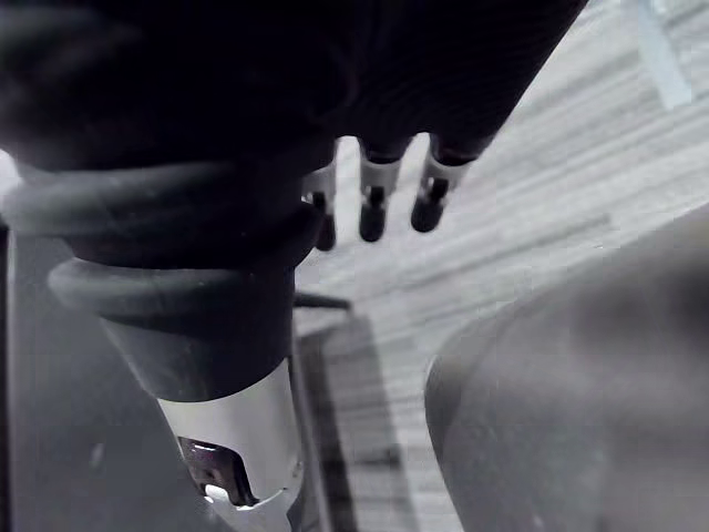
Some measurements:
Give the depth of pixel column 520, row 116 relative to the camera. I need it in centimetres. Leave out the unit.
53.0
Give the depth of pixel column 527, row 188 relative to the camera. I need it in centimetres. Leave out the unit.
53.0
Give the depth of pixel column 216, row 448 relative to the camera. I need it in centimetres. Leave out the unit.
7.9
Give the depth of pixel column 360, row 350 relative to the camera. I need it in centimetres. Leave out the unit.
70.5
Give the depth of pixel column 513, row 141 relative to the camera. I need it in centimetres. Leave out the unit.
53.7
Give the depth of pixel column 616, row 472 relative to the camera. I need it in centimetres. Leave out the unit.
16.5
Under 100 cm from the camera, pixel column 476, row 210? Write 1 for yes and 0 for no.
1
Now find how far pixel column 216, row 448 is from pixel column 527, row 188. I need it in centimetres. Leave out the unit.
58.4
